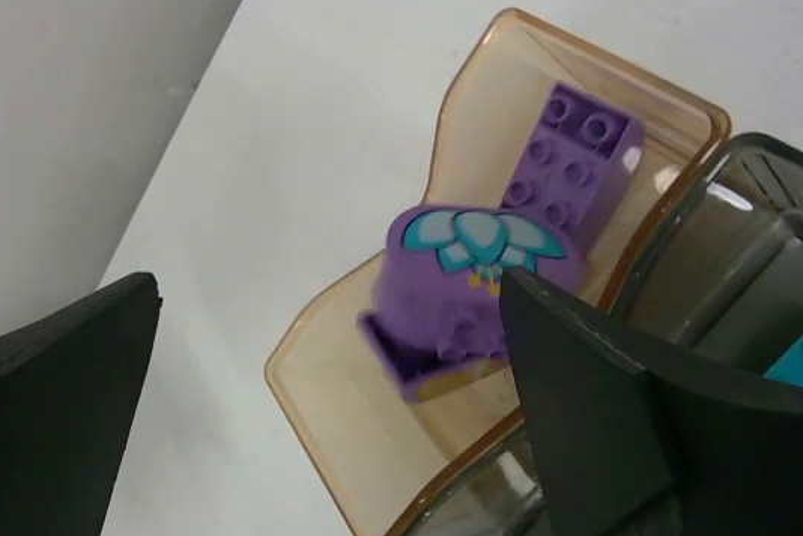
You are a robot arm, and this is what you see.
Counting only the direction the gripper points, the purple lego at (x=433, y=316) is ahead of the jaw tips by 0.3 inches.
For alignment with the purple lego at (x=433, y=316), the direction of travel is right.
